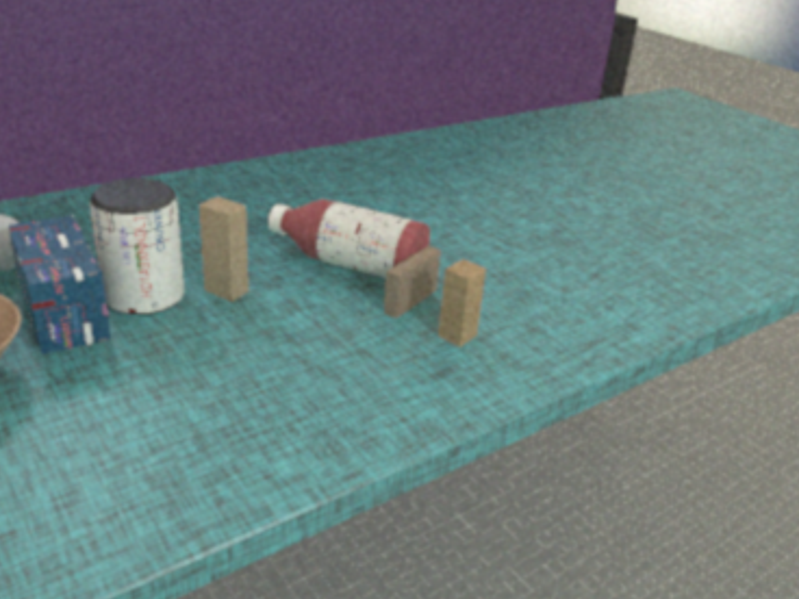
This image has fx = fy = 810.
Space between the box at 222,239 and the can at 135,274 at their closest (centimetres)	2.0
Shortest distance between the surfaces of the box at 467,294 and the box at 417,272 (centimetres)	4.8
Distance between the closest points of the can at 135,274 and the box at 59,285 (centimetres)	0.8
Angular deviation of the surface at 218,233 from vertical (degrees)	0
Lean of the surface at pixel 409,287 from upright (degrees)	0
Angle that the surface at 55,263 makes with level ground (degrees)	0
